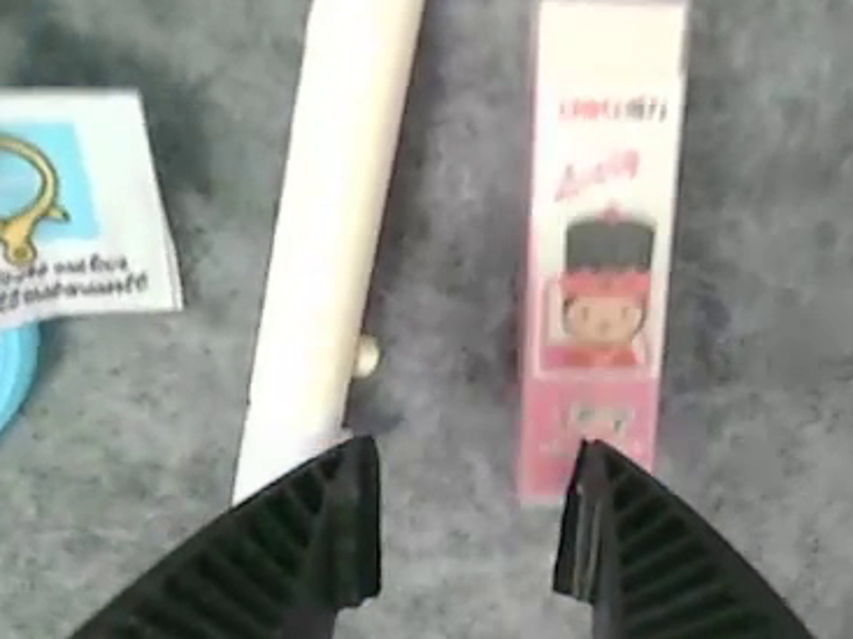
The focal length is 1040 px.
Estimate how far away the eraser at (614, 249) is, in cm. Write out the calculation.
Physical size: about 1.6 cm
Edge pixels: (528, 245), (669, 252)
Apparent size = sqrt((669 - 528)^2 + (252 - 245)^2) = 141 px
Distance = focal length * physical size / apparent size = 1040 * 1.6 / 141 = 11.8 cm
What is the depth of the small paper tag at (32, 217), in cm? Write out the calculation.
Physical size: about 2.8 cm
Edge pixels: (4, 91), (54, 316)
Apparent size = sqrt((54 - 4)^2 + (316 - 91)^2) = 230 px
Distance = focal length * physical size / apparent size = 1040 * 2.8 / 230 = 12.7 cm
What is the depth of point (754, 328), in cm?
13.5
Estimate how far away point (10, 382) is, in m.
0.133
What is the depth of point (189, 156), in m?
0.127
